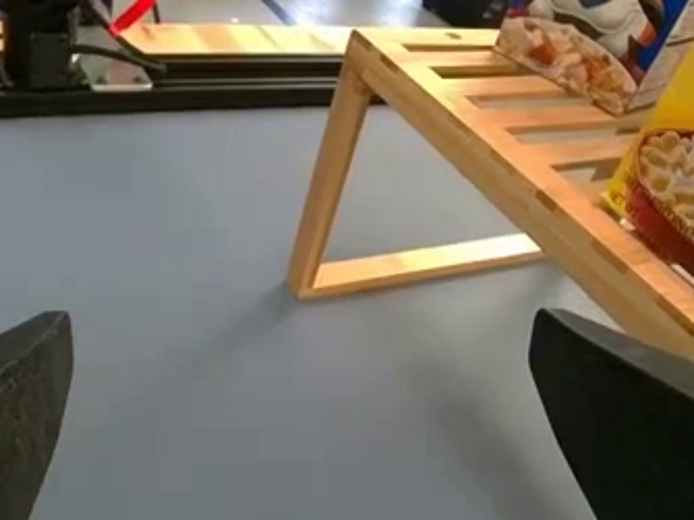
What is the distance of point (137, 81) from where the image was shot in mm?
527

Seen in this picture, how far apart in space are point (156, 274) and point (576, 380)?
327mm

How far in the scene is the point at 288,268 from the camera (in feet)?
1.357

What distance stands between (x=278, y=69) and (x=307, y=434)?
1.297 ft

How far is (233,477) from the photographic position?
30.7 centimetres

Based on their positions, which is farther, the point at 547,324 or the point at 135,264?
the point at 135,264

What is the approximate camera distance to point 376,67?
31.2 cm

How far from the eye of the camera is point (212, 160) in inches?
19.89

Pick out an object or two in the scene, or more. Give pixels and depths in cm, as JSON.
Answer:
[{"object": "shelf", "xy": [467, 112], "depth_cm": 27.7}]

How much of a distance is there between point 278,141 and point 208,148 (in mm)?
65

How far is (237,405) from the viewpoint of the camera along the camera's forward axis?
13.34 inches

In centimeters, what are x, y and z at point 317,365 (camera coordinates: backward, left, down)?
(-37.4, 1.7, 5.8)

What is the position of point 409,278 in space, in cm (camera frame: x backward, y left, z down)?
(-45.3, -3.9, 1.2)

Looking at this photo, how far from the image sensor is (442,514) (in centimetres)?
32.6

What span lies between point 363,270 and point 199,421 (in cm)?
15.7

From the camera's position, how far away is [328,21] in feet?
9.095

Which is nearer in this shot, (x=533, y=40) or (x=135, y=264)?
(x=533, y=40)

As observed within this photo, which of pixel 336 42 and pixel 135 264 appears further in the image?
pixel 336 42
